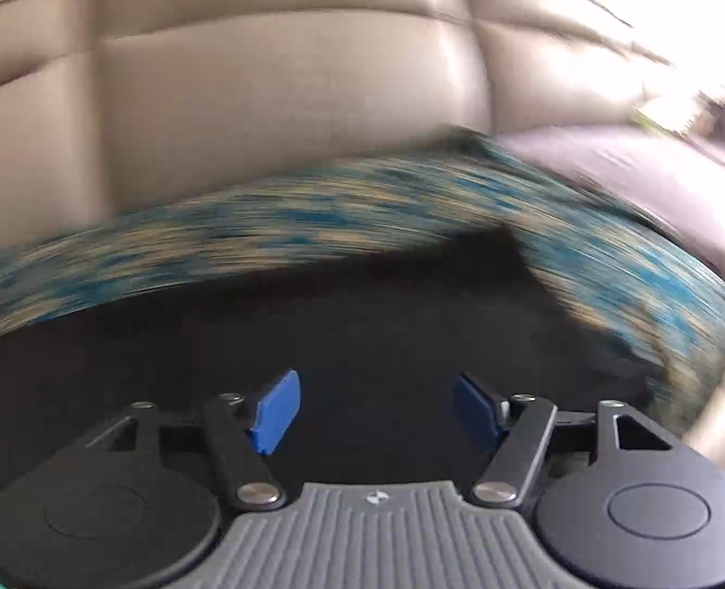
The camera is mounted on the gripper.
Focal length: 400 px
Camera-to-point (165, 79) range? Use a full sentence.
Point (165, 79) sits 0.428 m from the camera.
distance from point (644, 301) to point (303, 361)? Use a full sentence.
Going straight from point (644, 301) to point (303, 361) covers 0.278 m.
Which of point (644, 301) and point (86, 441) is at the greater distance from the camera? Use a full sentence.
When point (644, 301) and point (86, 441) are compared by camera distance, the farther is point (644, 301).
